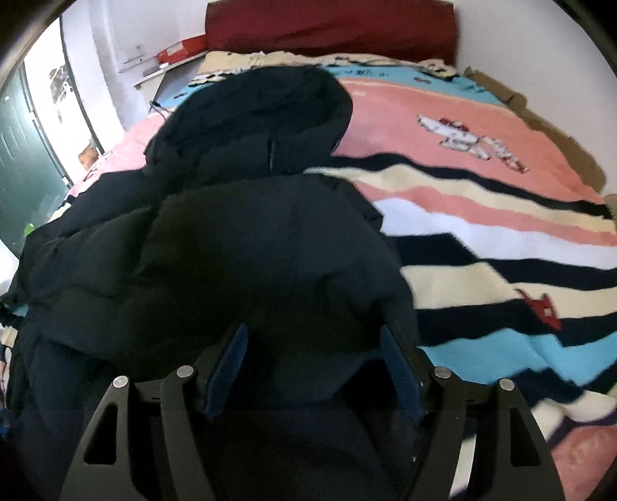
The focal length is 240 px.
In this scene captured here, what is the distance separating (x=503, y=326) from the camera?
0.151m

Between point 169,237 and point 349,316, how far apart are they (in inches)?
5.21

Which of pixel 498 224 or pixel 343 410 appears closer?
pixel 343 410

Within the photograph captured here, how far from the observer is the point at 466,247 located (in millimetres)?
211

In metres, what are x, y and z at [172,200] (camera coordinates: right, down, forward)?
(-0.118, -0.051, 0.167)

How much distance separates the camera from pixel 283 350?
11.9 centimetres

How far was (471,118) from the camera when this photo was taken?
1.536 ft

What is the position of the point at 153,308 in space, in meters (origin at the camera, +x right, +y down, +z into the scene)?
(-0.100, 0.029, 0.122)

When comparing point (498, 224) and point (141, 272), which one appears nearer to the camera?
point (141, 272)

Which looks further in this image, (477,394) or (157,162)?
(157,162)

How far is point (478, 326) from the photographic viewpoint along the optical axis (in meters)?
0.164

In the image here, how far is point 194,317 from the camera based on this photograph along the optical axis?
0.123m

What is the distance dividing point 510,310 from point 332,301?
0.168 m

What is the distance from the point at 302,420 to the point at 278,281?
0.080 meters

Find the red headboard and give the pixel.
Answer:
(331, 30)

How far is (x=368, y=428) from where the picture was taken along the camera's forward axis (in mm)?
104

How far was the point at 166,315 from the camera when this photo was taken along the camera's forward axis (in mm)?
121

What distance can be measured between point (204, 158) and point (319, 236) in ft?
0.725

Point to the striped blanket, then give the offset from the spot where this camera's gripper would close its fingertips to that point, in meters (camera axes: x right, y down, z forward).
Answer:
(501, 239), offset (0.227, -0.064, 0.094)
